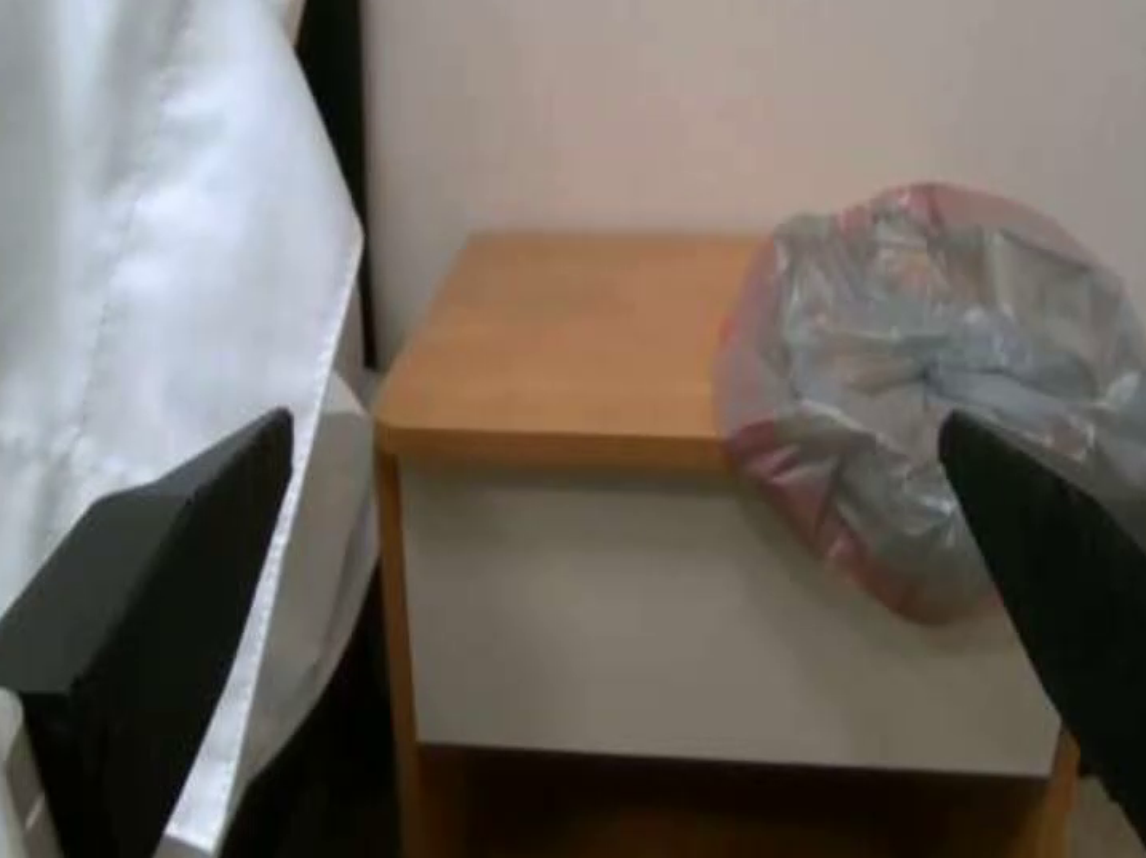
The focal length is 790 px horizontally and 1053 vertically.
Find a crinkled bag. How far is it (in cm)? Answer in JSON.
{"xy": [903, 309], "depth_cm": 42.6}
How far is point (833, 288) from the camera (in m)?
0.462
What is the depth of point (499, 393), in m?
0.418
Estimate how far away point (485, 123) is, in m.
0.686
